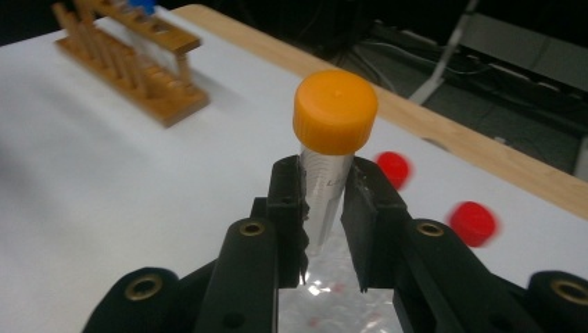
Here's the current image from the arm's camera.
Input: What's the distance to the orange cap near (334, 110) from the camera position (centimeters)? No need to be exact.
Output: 6
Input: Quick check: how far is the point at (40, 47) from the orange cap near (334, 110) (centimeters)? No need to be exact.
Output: 54
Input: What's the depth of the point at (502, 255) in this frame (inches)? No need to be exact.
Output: 11
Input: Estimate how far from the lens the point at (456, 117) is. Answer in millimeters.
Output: 1441
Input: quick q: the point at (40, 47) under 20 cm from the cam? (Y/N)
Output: N
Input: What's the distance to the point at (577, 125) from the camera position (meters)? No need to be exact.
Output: 1.47
